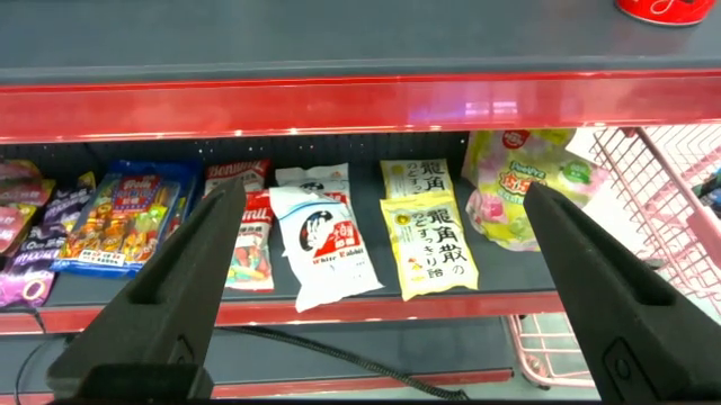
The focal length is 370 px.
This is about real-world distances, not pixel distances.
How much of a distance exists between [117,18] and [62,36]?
0.038m

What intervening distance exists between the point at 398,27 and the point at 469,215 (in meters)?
0.384

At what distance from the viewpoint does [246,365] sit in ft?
2.442

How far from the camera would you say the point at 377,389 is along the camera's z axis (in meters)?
0.749

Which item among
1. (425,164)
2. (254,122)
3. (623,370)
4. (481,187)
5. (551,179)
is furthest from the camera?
(425,164)

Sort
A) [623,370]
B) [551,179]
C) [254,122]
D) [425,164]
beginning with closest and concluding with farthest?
[623,370]
[254,122]
[551,179]
[425,164]

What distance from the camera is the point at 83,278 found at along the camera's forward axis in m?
0.512

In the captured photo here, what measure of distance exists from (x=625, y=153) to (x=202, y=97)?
514mm

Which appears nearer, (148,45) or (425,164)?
(148,45)

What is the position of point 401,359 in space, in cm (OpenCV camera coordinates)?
(9.0, 30.5, 74.9)

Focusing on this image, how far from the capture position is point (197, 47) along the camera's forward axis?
24.0 cm

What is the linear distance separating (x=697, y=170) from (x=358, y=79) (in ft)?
2.190

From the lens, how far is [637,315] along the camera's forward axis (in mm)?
77

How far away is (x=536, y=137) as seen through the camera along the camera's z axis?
47.2cm

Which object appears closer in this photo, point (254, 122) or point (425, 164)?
point (254, 122)

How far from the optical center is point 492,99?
0.232 m

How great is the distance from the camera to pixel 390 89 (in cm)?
22.8

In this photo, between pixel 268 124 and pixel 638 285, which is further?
pixel 268 124

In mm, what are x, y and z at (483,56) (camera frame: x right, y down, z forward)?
(79, -94, 230)

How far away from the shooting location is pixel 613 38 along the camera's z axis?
9.52 inches

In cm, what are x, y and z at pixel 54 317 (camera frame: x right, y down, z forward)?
(-40.5, 14.6, 49.8)

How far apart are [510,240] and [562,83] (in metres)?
0.345

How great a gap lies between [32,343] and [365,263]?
795 mm
